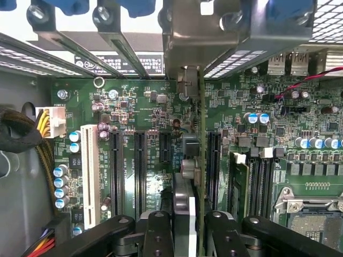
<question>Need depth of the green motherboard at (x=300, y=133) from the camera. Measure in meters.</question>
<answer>about 0.180m</answer>
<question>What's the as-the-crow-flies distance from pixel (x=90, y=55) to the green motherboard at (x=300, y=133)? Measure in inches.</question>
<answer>about 6.8in</answer>
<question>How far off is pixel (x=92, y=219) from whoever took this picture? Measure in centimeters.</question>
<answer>about 17.2cm</answer>
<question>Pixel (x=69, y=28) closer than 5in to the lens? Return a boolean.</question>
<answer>true</answer>
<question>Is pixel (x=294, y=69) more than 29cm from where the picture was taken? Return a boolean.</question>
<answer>false</answer>
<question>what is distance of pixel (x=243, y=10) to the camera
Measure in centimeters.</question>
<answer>about 6.3cm</answer>
